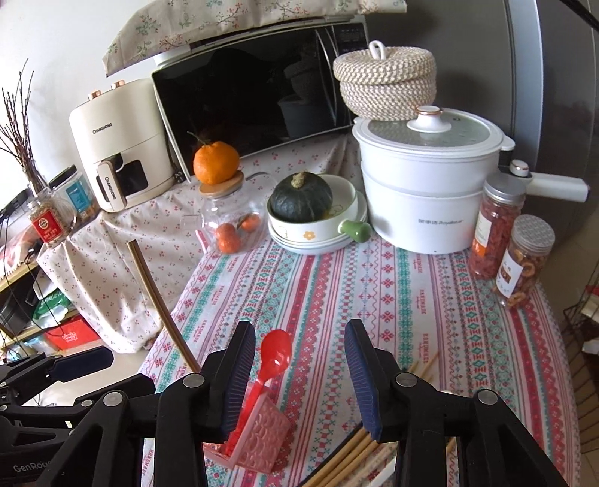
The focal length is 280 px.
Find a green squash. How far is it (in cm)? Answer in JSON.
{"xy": [302, 198], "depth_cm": 42.5}
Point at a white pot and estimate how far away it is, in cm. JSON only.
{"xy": [446, 153], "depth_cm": 28.1}
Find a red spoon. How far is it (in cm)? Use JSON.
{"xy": [275, 350], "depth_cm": 18.9}
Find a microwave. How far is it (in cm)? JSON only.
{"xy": [262, 88], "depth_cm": 48.9}
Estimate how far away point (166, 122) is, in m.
0.458
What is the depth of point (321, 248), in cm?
43.7
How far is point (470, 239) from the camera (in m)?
0.367
